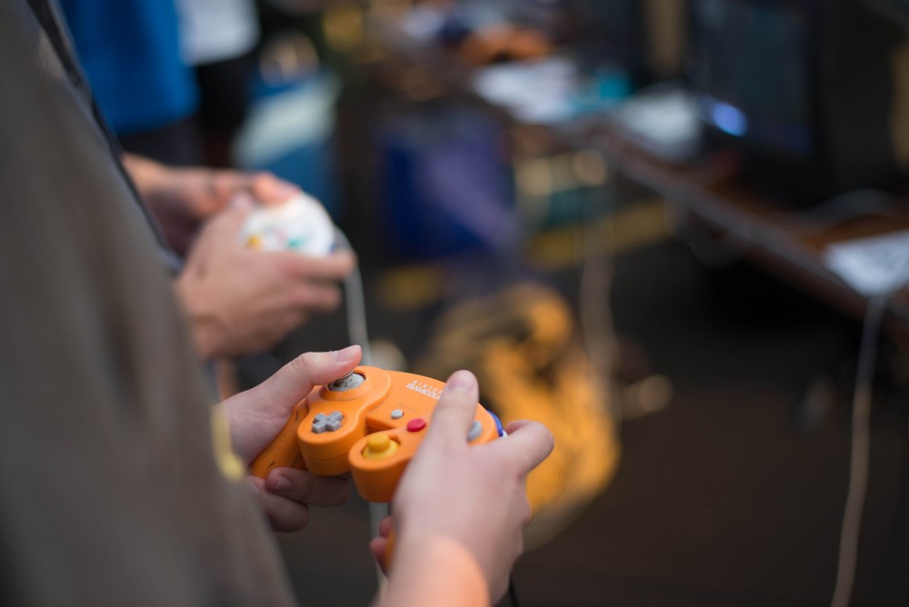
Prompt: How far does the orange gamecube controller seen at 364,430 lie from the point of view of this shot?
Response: Approx. 65.2 centimetres.

